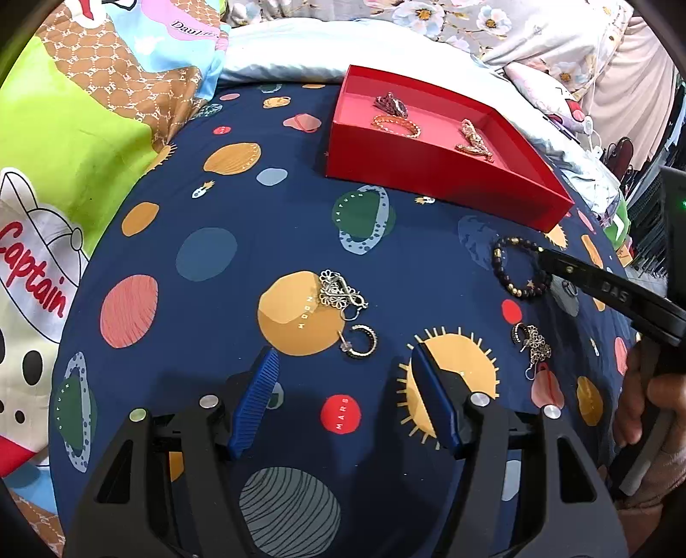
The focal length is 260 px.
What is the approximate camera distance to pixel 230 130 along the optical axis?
230mm

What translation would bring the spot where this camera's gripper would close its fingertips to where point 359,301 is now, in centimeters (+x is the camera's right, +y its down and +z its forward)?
(0.9, -2.2, 1.6)

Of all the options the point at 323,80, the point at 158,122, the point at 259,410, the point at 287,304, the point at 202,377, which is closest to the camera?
the point at 259,410

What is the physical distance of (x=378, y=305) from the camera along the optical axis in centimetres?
14.7

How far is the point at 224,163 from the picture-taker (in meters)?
0.196

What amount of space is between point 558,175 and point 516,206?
0.335m

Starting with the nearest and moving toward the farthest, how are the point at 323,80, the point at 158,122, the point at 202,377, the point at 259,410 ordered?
the point at 259,410, the point at 202,377, the point at 158,122, the point at 323,80

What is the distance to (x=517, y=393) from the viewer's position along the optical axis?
12.8 cm

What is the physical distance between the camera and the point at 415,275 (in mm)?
162

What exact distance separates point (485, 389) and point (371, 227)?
0.418 ft

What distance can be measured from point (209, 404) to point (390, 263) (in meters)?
0.129

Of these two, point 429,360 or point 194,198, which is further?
point 194,198

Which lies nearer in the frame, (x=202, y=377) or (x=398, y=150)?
(x=202, y=377)

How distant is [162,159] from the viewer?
0.196m

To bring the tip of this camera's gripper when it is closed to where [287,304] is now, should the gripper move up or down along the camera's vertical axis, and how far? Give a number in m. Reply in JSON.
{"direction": "up", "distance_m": 0.021}

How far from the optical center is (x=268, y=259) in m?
0.151

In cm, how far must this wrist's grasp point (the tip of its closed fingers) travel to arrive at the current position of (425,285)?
6.7

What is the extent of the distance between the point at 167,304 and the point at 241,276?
0.157ft

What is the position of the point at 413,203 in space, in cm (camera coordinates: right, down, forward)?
(5.5, -5.9, 19.8)

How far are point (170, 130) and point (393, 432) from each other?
351 millimetres

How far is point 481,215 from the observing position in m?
0.207

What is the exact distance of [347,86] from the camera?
1.009ft

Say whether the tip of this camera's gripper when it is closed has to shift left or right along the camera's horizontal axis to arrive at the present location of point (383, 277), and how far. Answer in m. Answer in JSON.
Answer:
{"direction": "right", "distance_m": 0.025}

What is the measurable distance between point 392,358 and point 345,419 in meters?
0.040

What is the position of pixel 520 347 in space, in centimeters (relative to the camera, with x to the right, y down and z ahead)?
(12.1, 4.7, 14.6)

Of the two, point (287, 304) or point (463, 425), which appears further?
point (287, 304)

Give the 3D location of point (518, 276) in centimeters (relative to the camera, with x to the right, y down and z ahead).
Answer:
(14.1, -0.2, 18.0)
